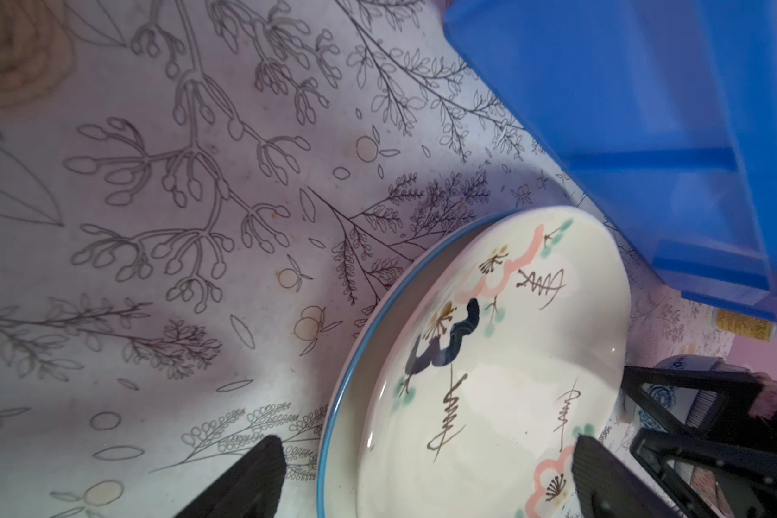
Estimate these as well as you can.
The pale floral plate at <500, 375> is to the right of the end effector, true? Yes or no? Yes
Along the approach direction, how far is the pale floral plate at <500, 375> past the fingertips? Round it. 7 cm
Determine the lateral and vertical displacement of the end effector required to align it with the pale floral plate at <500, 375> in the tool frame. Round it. Right: 4 cm, then down: 4 cm
